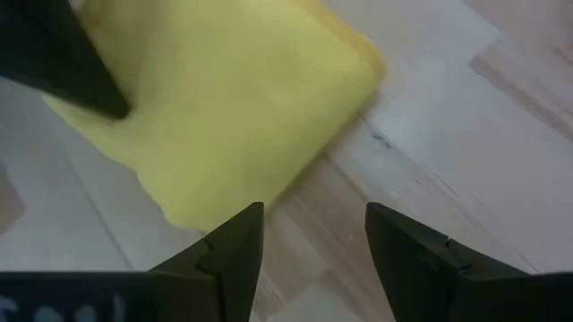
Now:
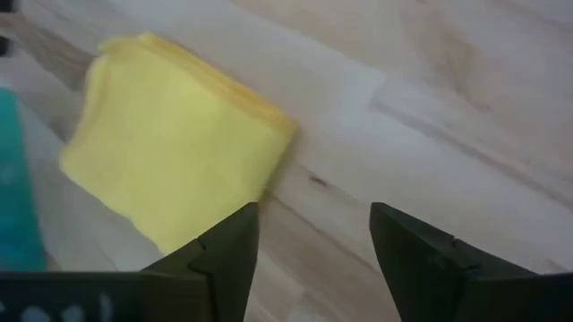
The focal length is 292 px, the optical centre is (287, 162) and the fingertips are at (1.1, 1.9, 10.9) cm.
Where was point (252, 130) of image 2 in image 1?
[335, 54]
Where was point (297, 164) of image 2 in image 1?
[365, 119]
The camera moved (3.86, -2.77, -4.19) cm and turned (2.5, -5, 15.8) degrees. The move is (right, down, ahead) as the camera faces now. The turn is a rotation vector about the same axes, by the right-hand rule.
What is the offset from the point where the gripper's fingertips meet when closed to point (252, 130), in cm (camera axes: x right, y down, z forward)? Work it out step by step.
In image 1: (335, 54)
Lens distortion: small
With the camera's turn undone = (335, 54) rotated by (-2.5, 5, -15.8) degrees = (331, 54)
Shift in x = 331 - 252 = 79 px
Pixels from centre = 331 - 287 = 44 px
Depth = (focal length * move right - pixels from centre * move ahead) / shift = (292 * 3.86 - 44 * (-4.19)) / 79 = (1127.12 - (-184.36)) / 79 = 1311.48 / 79 = 16.6 cm
Right of the camera = (x - centre x) * depth / focal length = (252 - 287) * 16.6 / 292 = -2.0 cm
Down from the camera = (y - centre y) * depth / focal length = (130 - 162) * 16.6 / 292 = -1.8 cm
From the fingertips = (right, down, depth) - fingertips = (-2.0, -1.8, 16.6) - (1.1, 1.9, 10.9) = (-3.1, -3.7, 5.7) cm
Is that point where the fingertips would close? no
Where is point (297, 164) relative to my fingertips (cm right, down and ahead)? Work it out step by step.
In image 1: (365, 119)
Lens distortion: small
With the camera's turn undone = (365, 119) rotated by (-2.5, 5, -15.8) degrees = (379, 107)
Shift in x = 379 - 297 = 82 px
Pixels from centre = 379 - 287 = 92 px
Depth = (focal length * move right - pixels from centre * move ahead) / shift = (292 * 3.86 - 92 * (-4.19)) / 82 = (1127.12 - (-385.48)) / 82 = 1512.6 / 82 = 18.4 cm
Right of the camera = (x - centre x) * depth / focal length = (297 - 287) * 18.4 / 292 = 0.6 cm
Down from the camera = (y - centre y) * depth / focal length = (164 - 162) * 18.4 / 292 = 0.1 cm
From the fingertips = (right, down, depth) - fingertips = (0.6, 0.1, 18.4) - (1.1, 1.9, 10.9) = (-0.5, -1.8, 7.5) cm
Is that point where the fingertips would close? no
